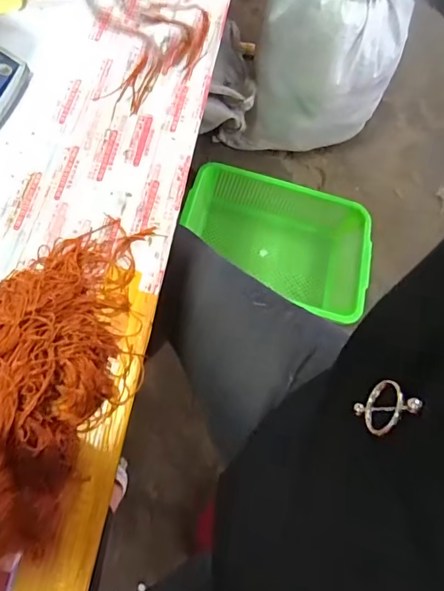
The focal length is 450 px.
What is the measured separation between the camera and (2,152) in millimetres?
526

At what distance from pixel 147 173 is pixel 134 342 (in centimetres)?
20.6

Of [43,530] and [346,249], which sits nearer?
[43,530]

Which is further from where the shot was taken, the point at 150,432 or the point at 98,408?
the point at 150,432

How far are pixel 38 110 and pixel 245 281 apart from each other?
37.8 centimetres

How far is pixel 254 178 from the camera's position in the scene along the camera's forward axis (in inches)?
45.83

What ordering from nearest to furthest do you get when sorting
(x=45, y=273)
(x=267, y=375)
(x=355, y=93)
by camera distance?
(x=45, y=273), (x=267, y=375), (x=355, y=93)

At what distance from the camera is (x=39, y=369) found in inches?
16.76

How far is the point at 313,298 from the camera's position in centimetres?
122.2

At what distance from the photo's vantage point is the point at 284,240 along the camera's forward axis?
1.223 metres

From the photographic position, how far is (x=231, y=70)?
1.158 meters

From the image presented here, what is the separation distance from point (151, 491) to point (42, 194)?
0.749m

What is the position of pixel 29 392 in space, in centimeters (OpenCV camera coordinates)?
(-17.6, 8.2, 42.2)

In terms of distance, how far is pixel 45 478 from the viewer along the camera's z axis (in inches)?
16.98

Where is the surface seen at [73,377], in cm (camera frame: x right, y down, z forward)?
(-14.3, 7.2, 44.4)

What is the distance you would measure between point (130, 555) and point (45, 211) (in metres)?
0.806

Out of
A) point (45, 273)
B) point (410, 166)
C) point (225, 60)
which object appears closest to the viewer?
point (45, 273)

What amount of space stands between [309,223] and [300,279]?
0.489ft

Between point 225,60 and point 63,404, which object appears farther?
point 225,60

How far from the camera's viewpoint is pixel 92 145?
543 millimetres

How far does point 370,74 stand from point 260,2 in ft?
2.798

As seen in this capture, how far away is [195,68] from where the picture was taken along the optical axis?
595 mm

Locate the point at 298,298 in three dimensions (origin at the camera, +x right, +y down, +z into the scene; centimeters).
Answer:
(19.3, -1.0, 122.7)
